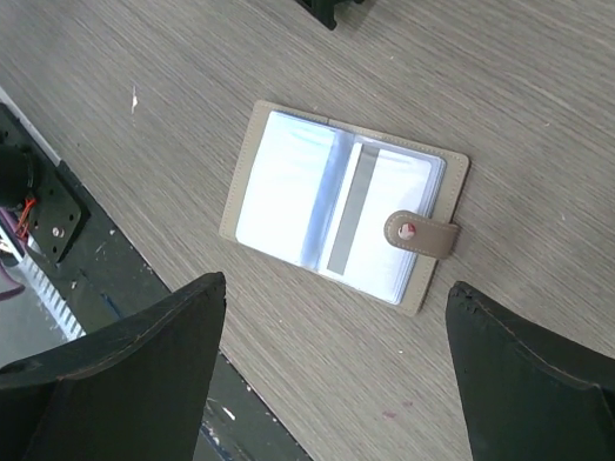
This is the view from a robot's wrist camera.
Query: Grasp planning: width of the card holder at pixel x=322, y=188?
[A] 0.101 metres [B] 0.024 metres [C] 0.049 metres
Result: A
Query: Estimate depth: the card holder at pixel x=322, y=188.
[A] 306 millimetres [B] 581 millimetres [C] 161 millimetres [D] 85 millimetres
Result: A
